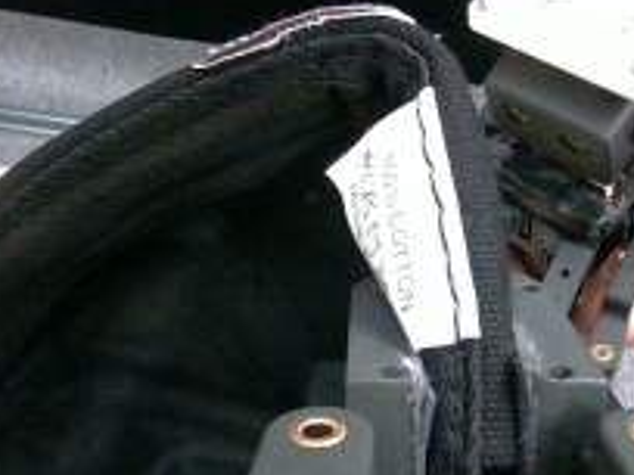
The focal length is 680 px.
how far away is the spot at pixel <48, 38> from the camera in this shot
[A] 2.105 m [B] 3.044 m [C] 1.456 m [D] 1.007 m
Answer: [C] 1.456 m
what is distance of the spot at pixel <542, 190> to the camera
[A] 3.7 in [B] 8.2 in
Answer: [B] 8.2 in
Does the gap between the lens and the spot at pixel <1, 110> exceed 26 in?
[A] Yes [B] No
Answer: [A] Yes
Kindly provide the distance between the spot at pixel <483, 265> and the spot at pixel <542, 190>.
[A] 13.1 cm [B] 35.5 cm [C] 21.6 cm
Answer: [A] 13.1 cm
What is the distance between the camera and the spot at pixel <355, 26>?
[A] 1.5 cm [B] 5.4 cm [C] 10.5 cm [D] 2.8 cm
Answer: [C] 10.5 cm
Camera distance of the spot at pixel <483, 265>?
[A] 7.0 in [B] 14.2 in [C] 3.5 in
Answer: [C] 3.5 in
